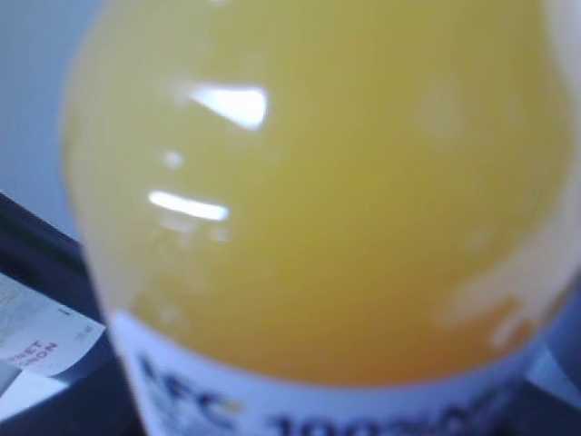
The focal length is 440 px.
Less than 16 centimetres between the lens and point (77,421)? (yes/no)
yes

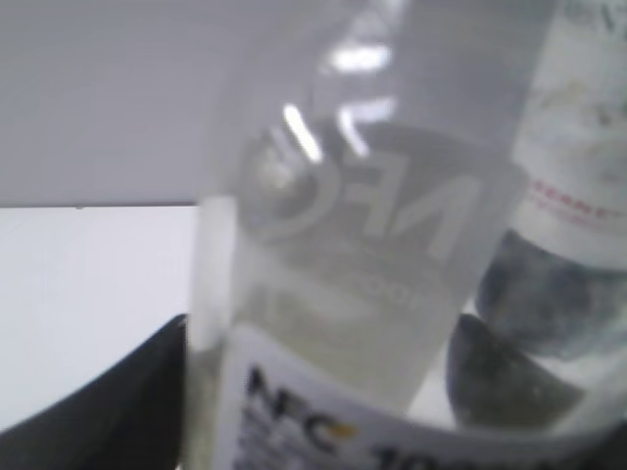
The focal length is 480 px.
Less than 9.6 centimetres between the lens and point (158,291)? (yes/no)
no

